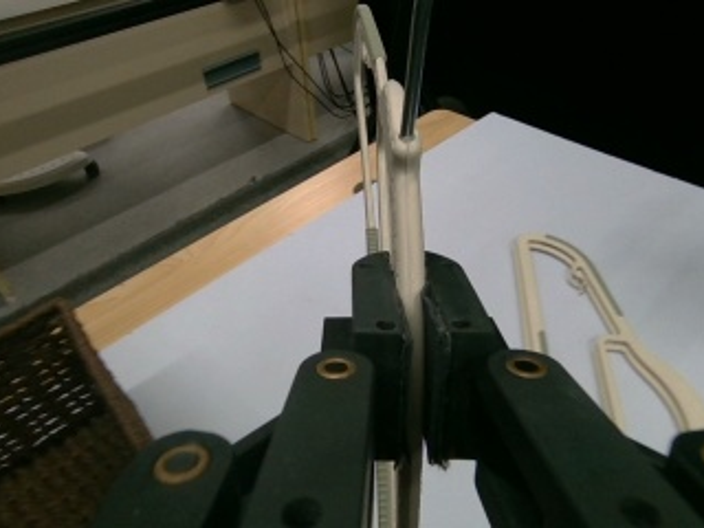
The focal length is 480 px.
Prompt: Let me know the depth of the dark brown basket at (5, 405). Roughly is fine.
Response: 34 cm or so.

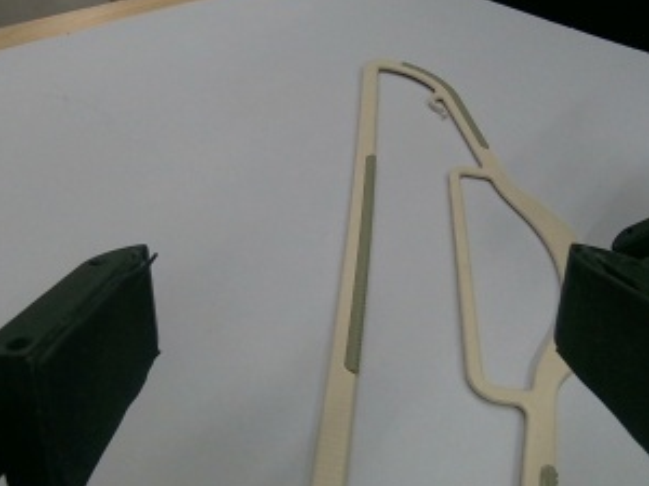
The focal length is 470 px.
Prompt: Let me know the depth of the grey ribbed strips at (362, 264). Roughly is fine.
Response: 23 cm or so.

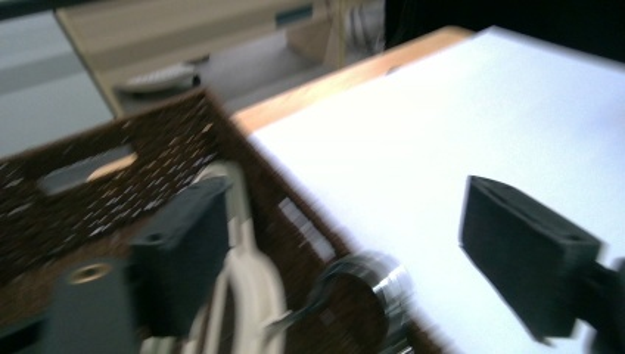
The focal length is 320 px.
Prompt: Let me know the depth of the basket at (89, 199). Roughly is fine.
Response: 32 cm or so.

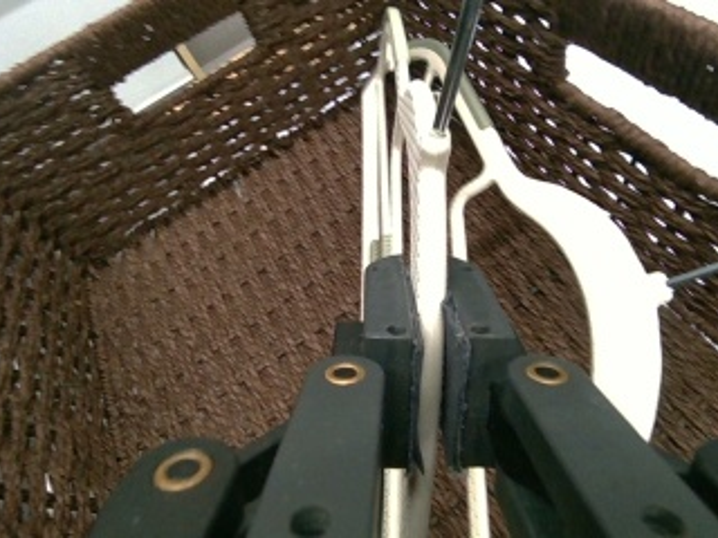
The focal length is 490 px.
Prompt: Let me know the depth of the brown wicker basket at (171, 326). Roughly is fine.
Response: 28 cm or so.

